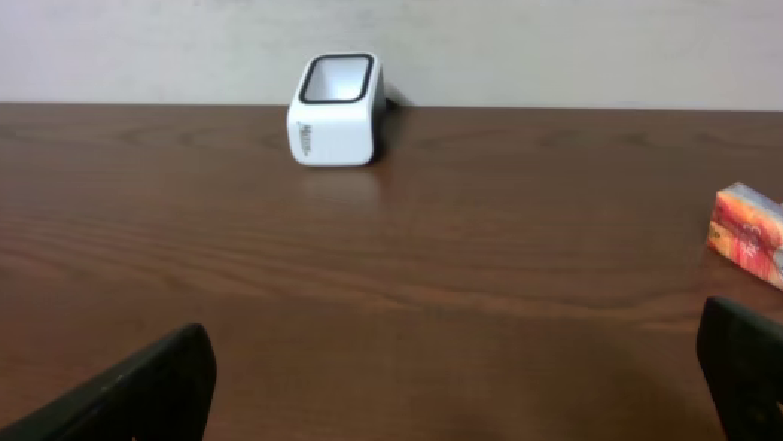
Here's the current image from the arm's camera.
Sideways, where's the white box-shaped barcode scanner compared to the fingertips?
Left 10 cm
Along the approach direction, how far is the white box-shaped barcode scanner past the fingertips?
About 37 cm
